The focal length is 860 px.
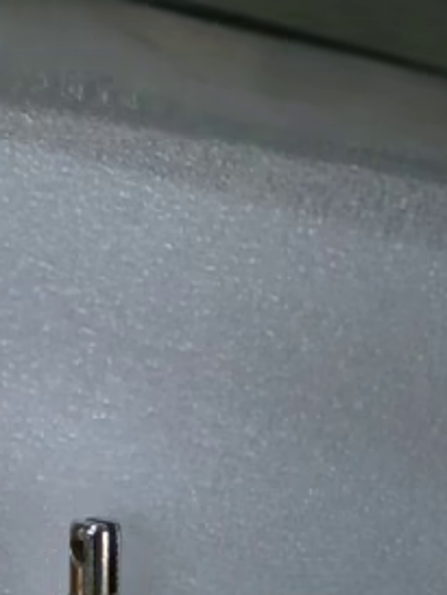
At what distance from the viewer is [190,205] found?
0.105m

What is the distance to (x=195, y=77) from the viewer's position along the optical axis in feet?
0.300

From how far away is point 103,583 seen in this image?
0.094 metres

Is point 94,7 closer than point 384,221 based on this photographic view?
Yes

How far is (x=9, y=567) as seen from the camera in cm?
10.5

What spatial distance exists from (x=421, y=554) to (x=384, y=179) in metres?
0.048

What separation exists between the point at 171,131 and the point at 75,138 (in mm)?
11

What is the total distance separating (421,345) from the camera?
0.111 metres

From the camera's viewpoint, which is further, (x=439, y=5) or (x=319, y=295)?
(x=319, y=295)

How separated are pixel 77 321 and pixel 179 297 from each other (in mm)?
13

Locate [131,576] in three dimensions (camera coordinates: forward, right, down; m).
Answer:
(0.107, -0.012, 0.036)

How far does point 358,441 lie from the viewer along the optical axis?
11.1 cm

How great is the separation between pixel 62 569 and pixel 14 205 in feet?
0.152

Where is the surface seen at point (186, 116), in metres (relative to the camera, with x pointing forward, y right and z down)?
(0.102, -0.005, -0.021)

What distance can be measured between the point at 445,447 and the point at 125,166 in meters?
0.053

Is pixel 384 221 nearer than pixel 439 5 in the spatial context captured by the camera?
No

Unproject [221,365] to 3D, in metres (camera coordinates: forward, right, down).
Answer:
(0.107, 0.000, 0.008)

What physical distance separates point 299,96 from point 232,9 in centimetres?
1.8

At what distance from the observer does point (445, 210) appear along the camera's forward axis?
0.361ft

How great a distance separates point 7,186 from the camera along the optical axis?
0.101 m

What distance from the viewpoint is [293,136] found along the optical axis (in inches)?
4.10
